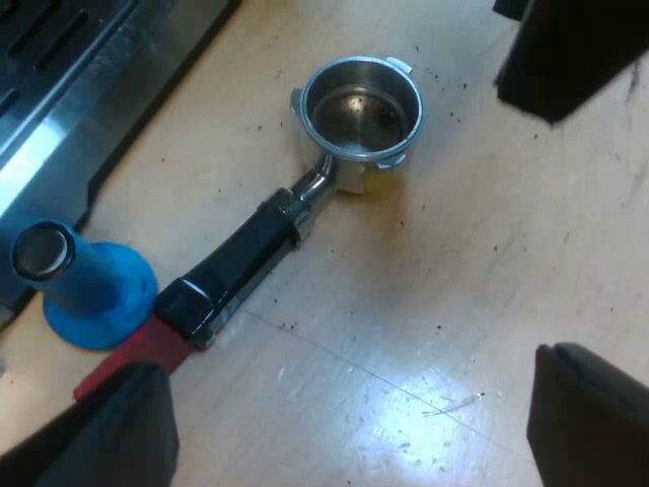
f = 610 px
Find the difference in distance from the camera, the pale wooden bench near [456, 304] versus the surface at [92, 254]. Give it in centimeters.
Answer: 4.9cm
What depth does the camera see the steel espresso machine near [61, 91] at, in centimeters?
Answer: 26.7cm
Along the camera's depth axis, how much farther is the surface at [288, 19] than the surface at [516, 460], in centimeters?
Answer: 7.6cm
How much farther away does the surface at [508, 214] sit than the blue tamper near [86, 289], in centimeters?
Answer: 6.3cm
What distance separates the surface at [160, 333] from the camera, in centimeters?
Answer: 27.7cm
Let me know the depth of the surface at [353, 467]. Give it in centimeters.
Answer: 27.0cm
